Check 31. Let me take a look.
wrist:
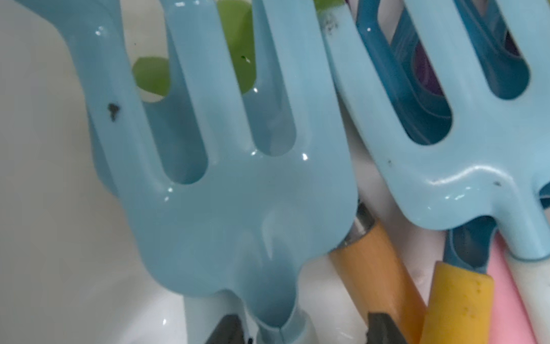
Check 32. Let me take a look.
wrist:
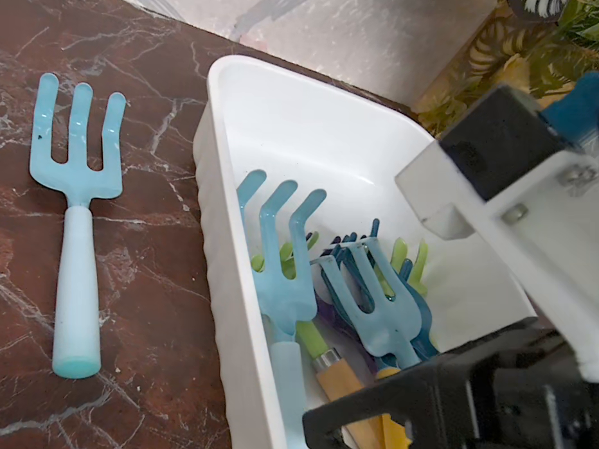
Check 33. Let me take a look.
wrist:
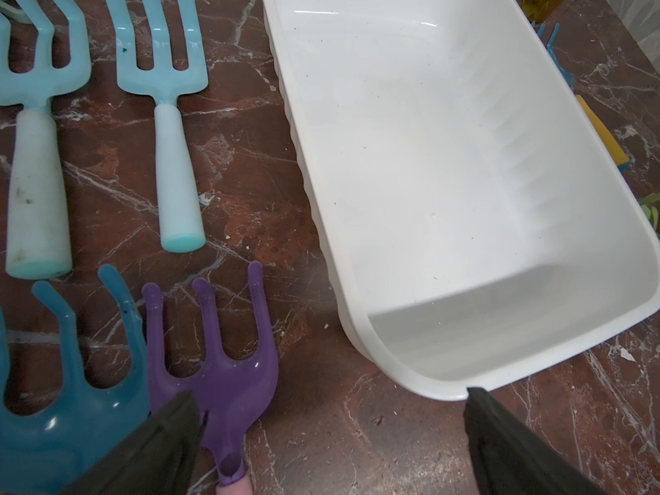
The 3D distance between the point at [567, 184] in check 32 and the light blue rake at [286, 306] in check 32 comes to 15.2 centimetres.
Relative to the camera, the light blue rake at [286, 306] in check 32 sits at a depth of 28.0 centimetres.
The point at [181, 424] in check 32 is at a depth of 23.0 centimetres.
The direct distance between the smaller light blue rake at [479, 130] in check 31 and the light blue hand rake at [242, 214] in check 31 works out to 7.2 centimetres.
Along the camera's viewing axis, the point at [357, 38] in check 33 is 29.4 centimetres out.
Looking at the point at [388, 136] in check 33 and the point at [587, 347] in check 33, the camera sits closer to the point at [587, 347] in check 33.
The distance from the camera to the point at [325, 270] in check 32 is 31.9 centimetres.
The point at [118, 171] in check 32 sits 30.2 centimetres from the camera.
